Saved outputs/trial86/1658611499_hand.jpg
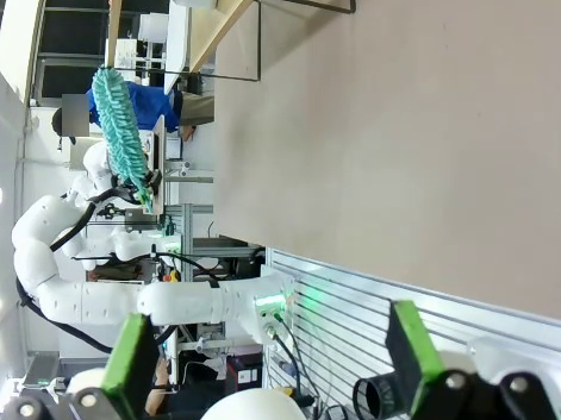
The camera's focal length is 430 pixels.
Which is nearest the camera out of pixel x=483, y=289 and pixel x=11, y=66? Pixel x=483, y=289.
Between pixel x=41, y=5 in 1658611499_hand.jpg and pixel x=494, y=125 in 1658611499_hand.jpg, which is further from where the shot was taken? Pixel x=41, y=5 in 1658611499_hand.jpg.
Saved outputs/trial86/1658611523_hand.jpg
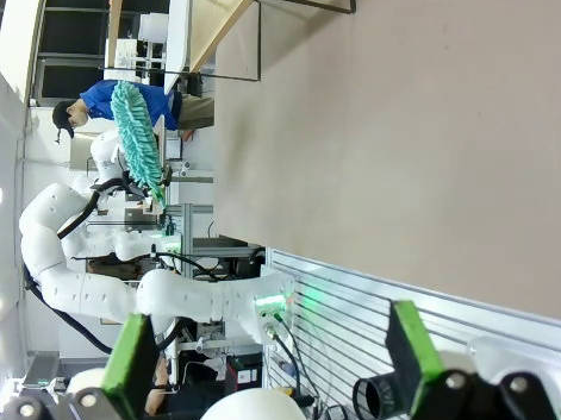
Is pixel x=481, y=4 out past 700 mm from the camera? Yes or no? No.
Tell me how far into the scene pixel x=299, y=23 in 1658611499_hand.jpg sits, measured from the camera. 751 mm.
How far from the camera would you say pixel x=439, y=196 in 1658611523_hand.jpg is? 447 mm.
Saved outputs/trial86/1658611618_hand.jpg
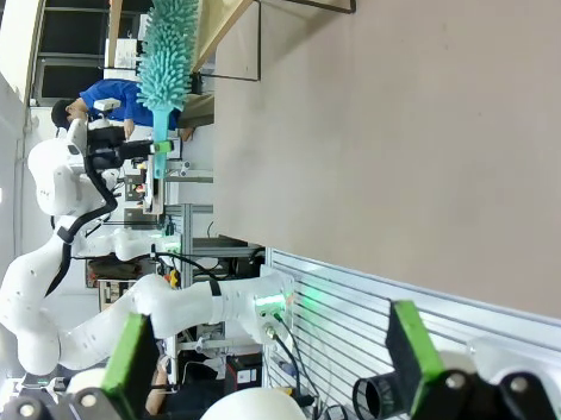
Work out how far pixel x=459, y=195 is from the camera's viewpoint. 418 mm.
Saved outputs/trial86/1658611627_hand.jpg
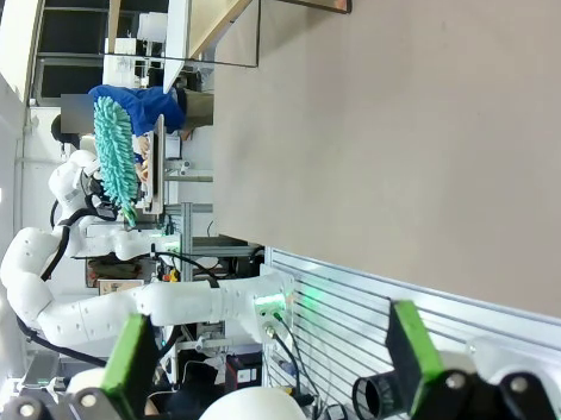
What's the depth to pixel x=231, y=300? 1090 mm.
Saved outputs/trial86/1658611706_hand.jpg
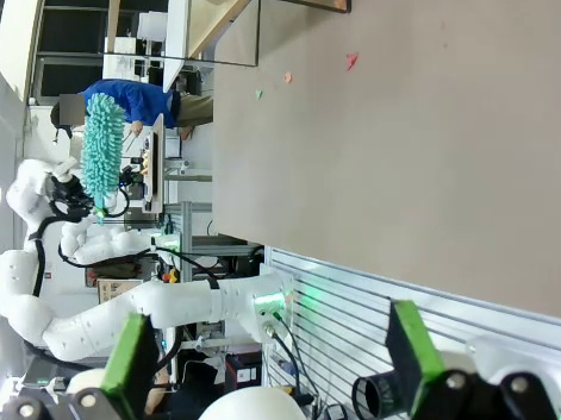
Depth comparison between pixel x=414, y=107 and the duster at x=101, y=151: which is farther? The duster at x=101, y=151.
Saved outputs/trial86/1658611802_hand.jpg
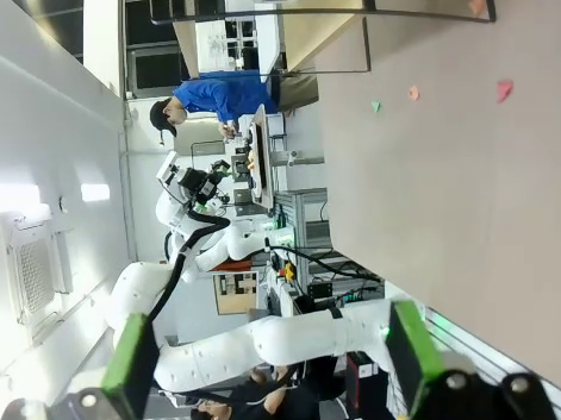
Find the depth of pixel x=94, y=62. 5145 mm.
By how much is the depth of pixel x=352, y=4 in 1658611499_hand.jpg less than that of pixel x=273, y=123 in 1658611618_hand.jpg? 292 mm.
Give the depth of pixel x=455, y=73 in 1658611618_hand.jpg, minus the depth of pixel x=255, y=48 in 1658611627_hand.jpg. -553 mm.
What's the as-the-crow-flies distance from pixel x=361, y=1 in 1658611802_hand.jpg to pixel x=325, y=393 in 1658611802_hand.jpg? 2514 mm.
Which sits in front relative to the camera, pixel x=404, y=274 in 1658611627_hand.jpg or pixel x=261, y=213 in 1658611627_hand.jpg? Pixel x=404, y=274 in 1658611627_hand.jpg.
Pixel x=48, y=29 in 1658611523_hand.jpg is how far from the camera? 4939 mm.
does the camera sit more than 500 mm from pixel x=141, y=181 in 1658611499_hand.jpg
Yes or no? Yes.
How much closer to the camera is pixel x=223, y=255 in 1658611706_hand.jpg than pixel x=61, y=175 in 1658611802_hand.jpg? 619 mm.
